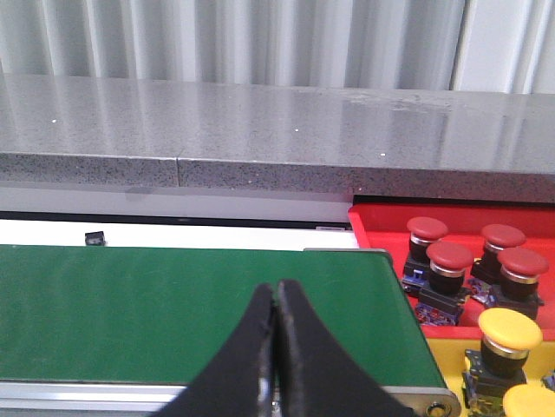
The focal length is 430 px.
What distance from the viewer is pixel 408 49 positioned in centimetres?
95.1

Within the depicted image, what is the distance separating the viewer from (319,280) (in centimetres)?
34.0

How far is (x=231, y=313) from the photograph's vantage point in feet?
0.987

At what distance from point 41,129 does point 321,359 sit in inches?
25.17

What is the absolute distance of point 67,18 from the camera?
3.068 feet

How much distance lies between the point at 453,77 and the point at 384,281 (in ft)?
2.648

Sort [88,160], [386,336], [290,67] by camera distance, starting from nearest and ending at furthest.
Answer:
[386,336], [88,160], [290,67]

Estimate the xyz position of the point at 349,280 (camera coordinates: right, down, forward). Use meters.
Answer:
(0.059, 0.065, 0.341)

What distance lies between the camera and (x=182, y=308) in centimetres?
30.4

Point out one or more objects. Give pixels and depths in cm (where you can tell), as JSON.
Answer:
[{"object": "green belt", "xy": [174, 304], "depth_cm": 30.8}, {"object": "yellow tray", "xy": [441, 356]}, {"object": "red tray", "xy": [375, 222], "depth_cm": 55.4}]

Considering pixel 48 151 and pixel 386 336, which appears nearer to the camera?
pixel 386 336

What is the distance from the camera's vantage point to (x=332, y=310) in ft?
1.006

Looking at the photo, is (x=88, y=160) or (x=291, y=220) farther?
(x=291, y=220)

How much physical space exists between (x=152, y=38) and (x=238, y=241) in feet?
2.040

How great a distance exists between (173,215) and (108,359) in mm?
323

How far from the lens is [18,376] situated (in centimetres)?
24.5

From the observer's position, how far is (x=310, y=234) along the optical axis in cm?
55.1

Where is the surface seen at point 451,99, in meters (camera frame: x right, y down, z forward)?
(0.370, -0.207, 0.902)
